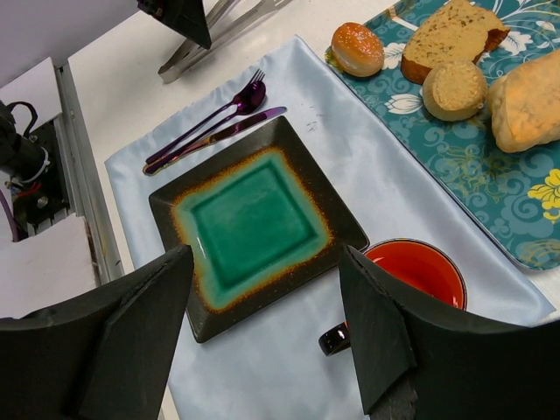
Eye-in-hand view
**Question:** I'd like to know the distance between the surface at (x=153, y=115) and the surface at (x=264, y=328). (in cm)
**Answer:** 38.7 cm

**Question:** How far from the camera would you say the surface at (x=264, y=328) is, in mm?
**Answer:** 360 mm

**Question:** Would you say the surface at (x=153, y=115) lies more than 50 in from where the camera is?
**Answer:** no

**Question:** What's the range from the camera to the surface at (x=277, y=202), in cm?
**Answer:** 40.6 cm

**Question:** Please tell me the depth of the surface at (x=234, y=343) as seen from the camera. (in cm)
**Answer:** 36.3 cm

